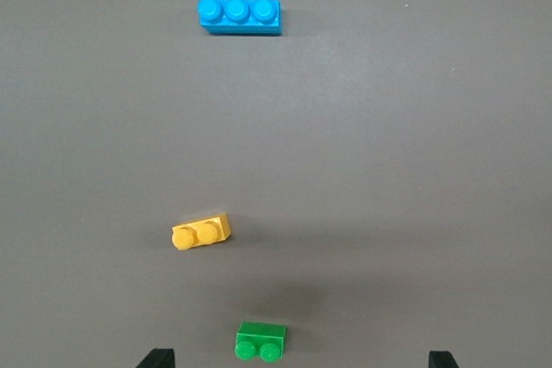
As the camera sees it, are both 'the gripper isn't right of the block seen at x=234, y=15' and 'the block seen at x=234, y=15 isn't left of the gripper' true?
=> No
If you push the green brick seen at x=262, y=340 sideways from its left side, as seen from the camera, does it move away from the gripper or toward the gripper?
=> Toward the gripper
